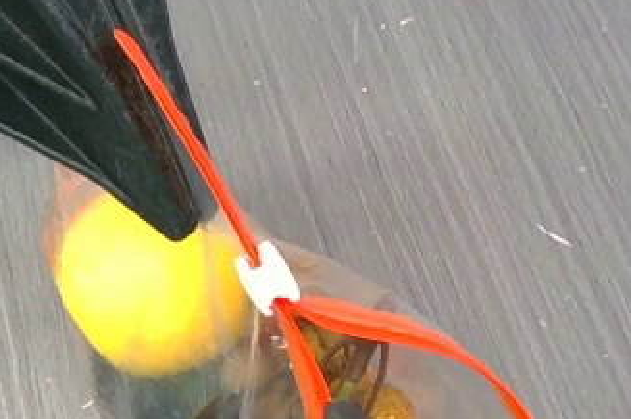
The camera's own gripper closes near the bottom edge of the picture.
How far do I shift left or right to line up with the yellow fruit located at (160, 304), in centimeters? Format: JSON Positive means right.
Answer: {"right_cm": -4.6}
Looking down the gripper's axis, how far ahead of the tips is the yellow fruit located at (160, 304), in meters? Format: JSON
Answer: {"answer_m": 0.102}
